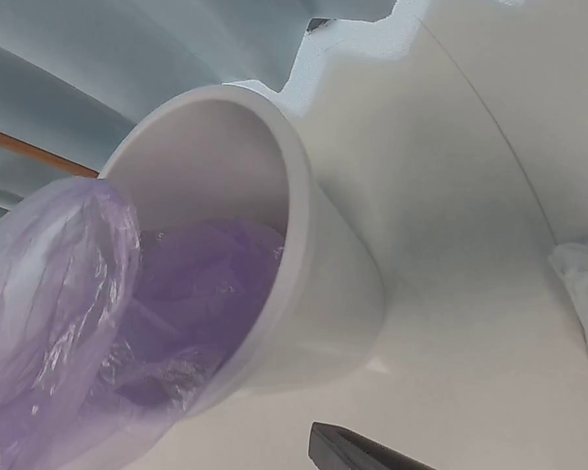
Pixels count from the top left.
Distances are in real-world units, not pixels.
Query: Judging from the image, how far is pixel x=452, y=386 from pixel x=226, y=413? A rough figure will do. Reply in plain English.
Result: About 26 centimeters, straight-line.
Query: Judging from the image, how far is pixel x=35, y=21 from pixel x=240, y=374? A rough figure will do. Reply in plain English.
Result: About 48 centimeters, straight-line.
Query: Judging from the image, how far is pixel x=225, y=97 from pixel x=430, y=318? A rough figure will do. Reply in plain English.
Result: About 26 centimeters, straight-line.
Query: Is it the case that pixel x=226, y=413 lies farther from the camera than pixel x=240, y=374? True or false?
Result: true
Query: Work out how far pixel x=35, y=21 is from the camera's viewpoint. A rough figure will do. Reply in plain English.
Result: It's roughly 31 centimeters from the lens.
Query: What's the range from the camera to pixel x=392, y=300? A rough figure will do. Reply in plain English.
Result: 35 centimeters, roughly.
Query: How much farther from the viewer is pixel x=430, y=318 than pixel x=225, y=97? A rough figure will do. Reply in plain English.
Result: 12 centimeters, approximately.
Query: Pixel x=452, y=386: less than 10 centimeters from camera? True or false?
Result: false
